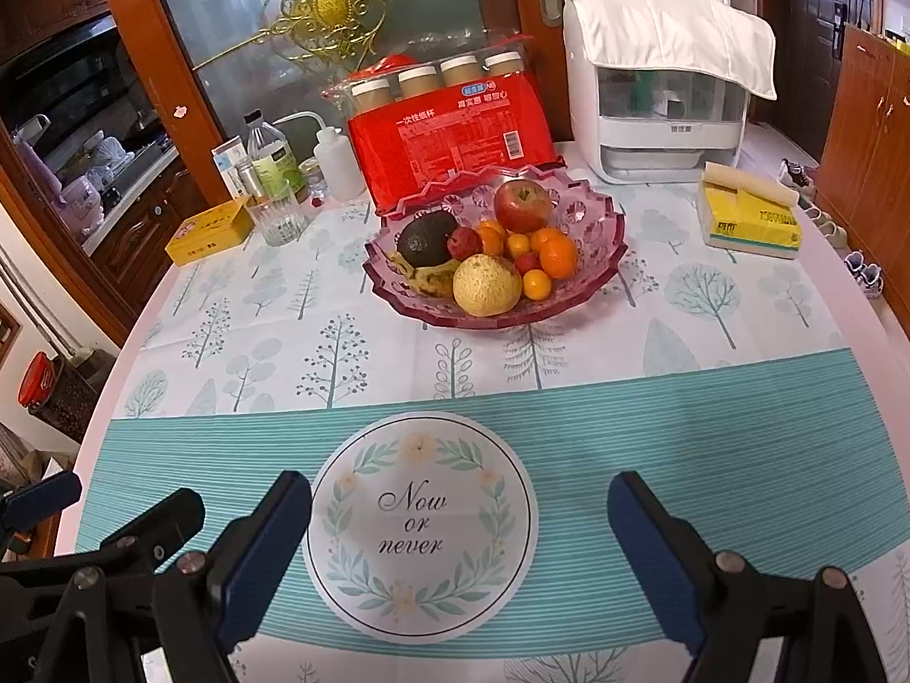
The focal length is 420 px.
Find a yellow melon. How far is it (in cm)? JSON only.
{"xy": [487, 285], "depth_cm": 37.4}
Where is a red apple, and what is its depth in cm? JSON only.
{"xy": [523, 206], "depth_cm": 42.6}
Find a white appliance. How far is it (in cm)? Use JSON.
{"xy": [662, 97], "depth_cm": 42.2}
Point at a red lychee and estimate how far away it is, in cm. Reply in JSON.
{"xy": [465, 243], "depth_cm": 40.7}
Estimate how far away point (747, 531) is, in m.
0.254
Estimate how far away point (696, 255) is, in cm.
43.5
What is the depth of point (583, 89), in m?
0.452
